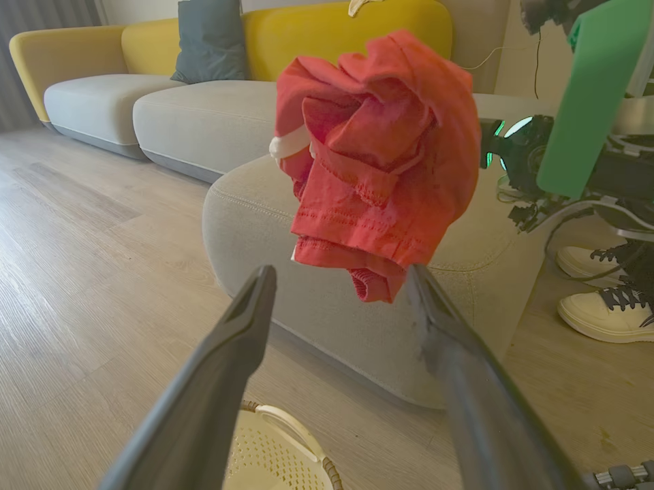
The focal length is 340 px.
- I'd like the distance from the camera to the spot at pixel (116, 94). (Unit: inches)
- Somewhere near 62.3 inches.
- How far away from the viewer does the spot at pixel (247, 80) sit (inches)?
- The camera is 64.9 inches from the spot at pixel (247, 80).
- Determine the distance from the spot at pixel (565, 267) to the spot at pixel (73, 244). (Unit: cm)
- Around 151.0 centimetres, point to point.
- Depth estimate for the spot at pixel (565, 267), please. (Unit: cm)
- Maybe 86.2 centimetres.
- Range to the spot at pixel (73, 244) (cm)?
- Roughly 113.4 centimetres.
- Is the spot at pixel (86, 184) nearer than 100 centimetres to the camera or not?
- No
